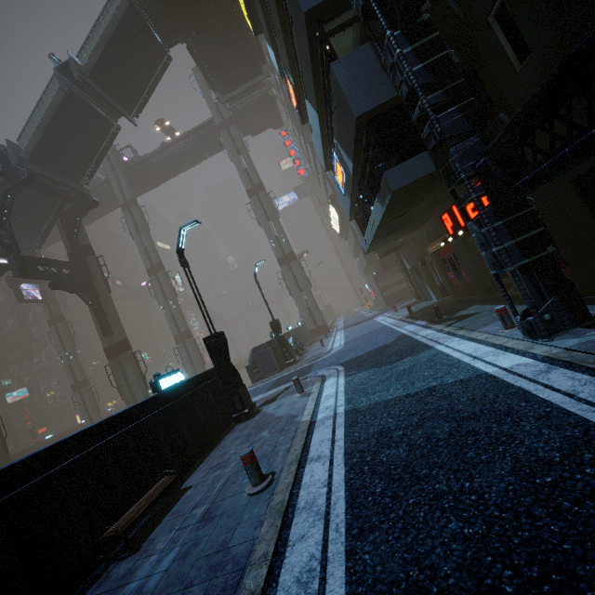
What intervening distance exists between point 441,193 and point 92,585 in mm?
11613

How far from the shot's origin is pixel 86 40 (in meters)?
20.3

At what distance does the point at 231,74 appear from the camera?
28.0m

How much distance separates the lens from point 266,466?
552 centimetres

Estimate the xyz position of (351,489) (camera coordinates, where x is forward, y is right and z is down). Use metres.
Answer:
(3.72, 0.68, 2.40)

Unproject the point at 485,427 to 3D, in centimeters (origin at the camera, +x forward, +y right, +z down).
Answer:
(376, 238, 164)

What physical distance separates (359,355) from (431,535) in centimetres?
959

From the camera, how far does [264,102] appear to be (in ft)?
119

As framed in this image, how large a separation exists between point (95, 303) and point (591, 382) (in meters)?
29.7

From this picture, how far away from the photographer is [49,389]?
6088 centimetres

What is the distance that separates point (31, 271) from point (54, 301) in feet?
74.6

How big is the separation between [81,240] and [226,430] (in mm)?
25205

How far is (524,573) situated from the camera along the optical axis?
2002 mm

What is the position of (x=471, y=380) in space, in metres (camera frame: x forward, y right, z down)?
(5.24, 3.07, 1.47)

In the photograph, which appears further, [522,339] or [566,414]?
[522,339]

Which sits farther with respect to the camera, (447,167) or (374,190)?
(374,190)

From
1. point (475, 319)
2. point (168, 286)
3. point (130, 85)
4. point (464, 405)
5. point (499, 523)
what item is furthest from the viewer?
point (168, 286)

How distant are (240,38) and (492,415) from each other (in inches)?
1275

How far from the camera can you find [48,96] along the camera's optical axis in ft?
68.1

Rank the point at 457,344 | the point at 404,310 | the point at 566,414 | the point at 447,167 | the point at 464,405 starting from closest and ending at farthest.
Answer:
the point at 566,414 < the point at 464,405 < the point at 447,167 < the point at 457,344 < the point at 404,310

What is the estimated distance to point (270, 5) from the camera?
10742 millimetres

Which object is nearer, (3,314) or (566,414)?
(566,414)

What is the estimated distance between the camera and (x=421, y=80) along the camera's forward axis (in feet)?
19.1
